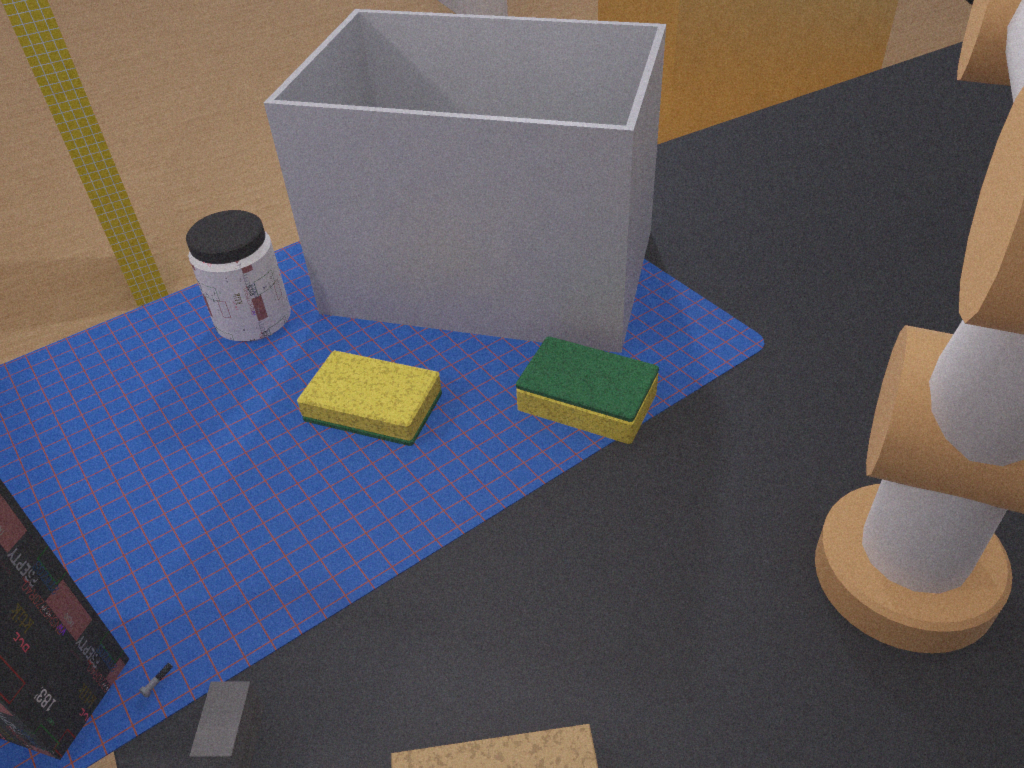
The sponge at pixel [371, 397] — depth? 72.1cm.
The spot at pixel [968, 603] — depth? 54.8cm.
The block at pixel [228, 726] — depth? 51.2cm.
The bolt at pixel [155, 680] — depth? 56.7cm.
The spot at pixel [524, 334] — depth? 79.9cm.
